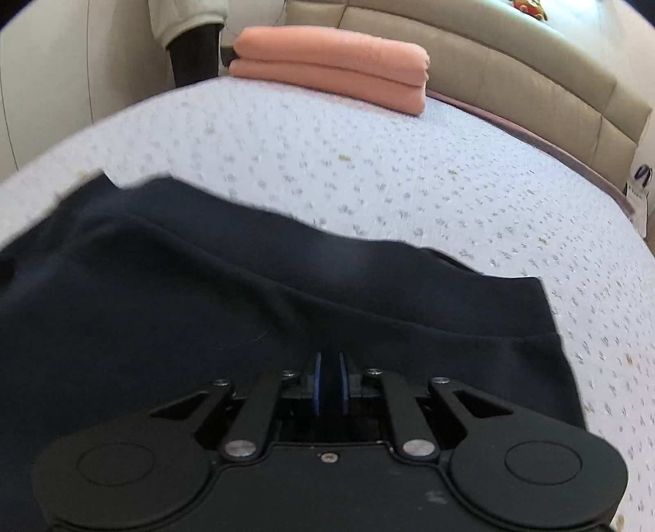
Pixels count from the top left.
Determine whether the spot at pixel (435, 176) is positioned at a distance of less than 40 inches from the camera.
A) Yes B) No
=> A) Yes
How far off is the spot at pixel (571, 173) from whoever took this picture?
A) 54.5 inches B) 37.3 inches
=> B) 37.3 inches
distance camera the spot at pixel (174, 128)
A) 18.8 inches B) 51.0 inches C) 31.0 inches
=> A) 18.8 inches
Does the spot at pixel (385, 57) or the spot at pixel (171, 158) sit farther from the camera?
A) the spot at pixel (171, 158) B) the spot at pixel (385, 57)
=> B) the spot at pixel (385, 57)
